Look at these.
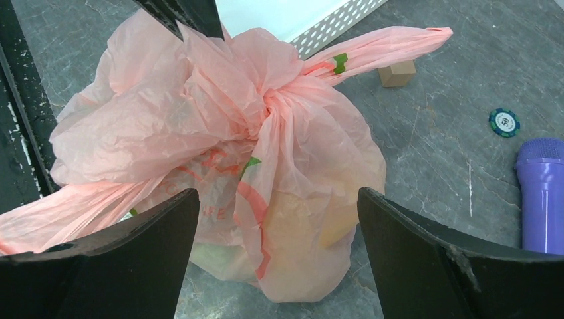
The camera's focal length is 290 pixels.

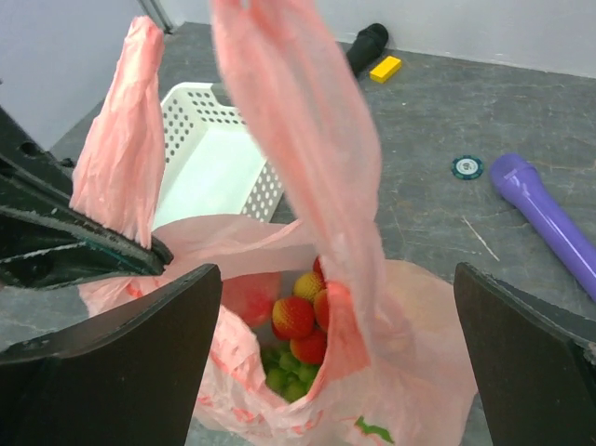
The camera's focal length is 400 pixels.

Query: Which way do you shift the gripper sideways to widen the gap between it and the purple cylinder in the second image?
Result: Left
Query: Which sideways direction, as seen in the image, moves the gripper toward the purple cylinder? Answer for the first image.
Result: Right
